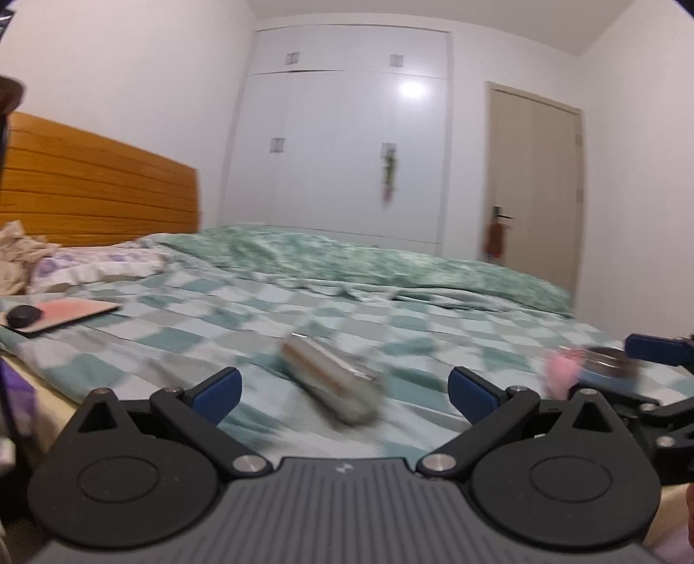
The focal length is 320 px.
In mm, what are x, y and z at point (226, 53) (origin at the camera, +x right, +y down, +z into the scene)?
(-939, -1844, 1918)

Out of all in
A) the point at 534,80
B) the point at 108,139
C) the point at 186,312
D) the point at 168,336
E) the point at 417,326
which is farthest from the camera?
the point at 534,80

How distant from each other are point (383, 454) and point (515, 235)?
2.327 m

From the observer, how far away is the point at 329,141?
226.4cm

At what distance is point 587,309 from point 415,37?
8.484ft

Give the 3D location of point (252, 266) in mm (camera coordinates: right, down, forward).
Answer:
(-356, -87, 1195)

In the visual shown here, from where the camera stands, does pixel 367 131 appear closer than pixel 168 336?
No

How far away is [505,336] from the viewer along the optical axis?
0.758 m

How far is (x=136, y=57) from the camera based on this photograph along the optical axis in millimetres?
1118

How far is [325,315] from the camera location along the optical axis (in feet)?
2.600

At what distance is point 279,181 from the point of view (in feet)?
7.714

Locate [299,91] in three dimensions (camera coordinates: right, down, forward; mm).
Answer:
(-377, -1583, 2242)

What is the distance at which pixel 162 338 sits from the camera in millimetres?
475

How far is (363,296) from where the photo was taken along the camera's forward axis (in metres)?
1.045

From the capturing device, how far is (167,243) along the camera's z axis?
3.842 feet

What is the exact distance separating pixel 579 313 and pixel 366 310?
217.5 cm

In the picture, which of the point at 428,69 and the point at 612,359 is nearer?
the point at 612,359

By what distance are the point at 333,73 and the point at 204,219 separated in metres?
1.540

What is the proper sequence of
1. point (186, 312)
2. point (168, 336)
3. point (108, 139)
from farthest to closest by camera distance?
point (108, 139) → point (186, 312) → point (168, 336)

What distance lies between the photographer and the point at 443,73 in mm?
2074

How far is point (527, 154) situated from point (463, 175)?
592 millimetres

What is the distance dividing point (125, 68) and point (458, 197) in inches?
90.19

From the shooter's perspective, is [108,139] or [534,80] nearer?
[108,139]
